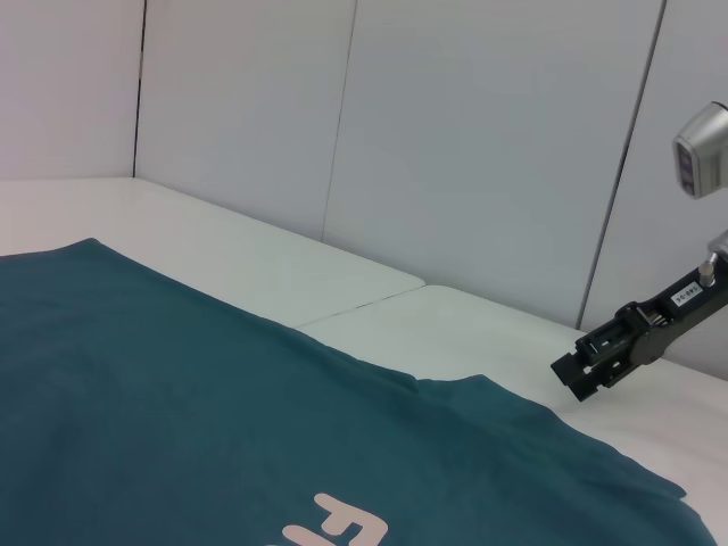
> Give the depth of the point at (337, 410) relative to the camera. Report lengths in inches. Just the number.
19.5
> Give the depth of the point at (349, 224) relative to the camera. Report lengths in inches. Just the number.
37.2
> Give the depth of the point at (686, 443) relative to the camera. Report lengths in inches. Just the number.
22.0
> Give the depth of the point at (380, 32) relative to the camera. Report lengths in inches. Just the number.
34.6
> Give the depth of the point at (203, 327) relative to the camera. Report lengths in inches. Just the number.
23.4
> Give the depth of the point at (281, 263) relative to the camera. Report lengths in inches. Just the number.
32.7
